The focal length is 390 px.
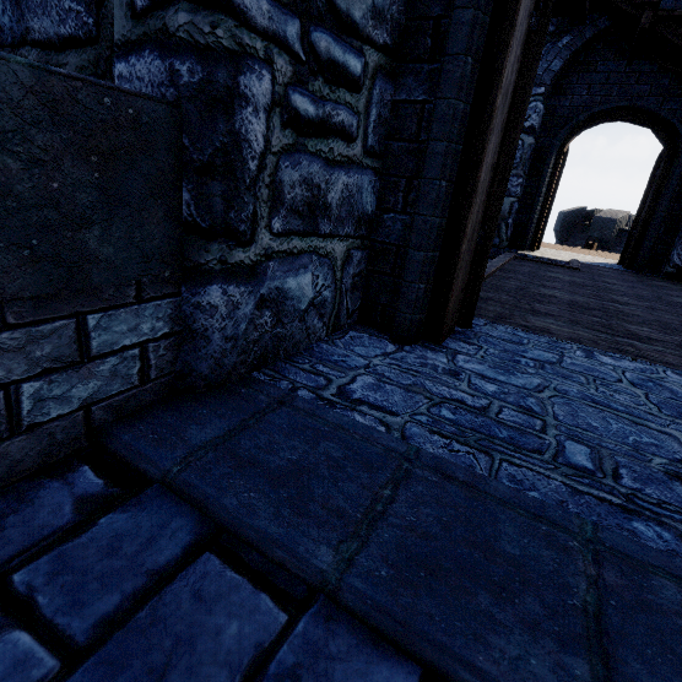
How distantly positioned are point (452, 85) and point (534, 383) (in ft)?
5.04

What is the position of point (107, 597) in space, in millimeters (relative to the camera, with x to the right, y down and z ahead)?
(-489, 535, 842)

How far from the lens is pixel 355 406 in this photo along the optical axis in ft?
5.28

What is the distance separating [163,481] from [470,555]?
85 cm

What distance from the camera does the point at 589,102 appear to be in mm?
7253

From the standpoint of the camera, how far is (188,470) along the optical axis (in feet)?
3.78

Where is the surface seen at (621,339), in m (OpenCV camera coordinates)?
(2.16, -0.02, 3.03)

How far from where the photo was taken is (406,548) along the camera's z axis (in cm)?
101

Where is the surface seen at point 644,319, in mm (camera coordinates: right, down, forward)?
(2898, -213, 3755)

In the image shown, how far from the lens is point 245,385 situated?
164 cm

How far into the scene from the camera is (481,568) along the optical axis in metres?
0.98

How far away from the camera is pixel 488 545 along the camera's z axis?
105cm

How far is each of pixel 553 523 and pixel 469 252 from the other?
1.63 meters

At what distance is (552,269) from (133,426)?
6.53 m

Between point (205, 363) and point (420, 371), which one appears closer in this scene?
point (205, 363)

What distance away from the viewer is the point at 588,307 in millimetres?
3937

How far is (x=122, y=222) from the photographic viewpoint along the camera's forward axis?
1124mm

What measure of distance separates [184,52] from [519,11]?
1.63m

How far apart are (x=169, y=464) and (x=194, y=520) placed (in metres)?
0.20

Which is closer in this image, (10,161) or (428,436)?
(10,161)

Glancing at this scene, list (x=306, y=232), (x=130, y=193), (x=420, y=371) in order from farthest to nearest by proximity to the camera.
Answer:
(x=420, y=371), (x=306, y=232), (x=130, y=193)

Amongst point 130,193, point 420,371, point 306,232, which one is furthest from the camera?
point 420,371

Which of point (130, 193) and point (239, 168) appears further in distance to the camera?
point (239, 168)
